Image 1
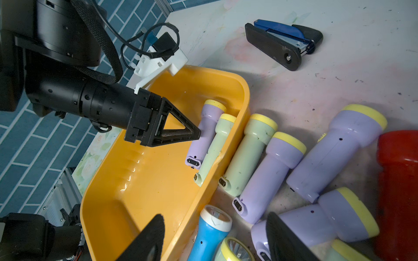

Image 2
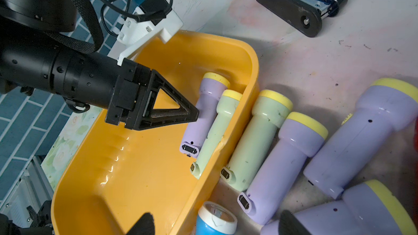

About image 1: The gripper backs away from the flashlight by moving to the left.
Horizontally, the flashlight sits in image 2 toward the right.
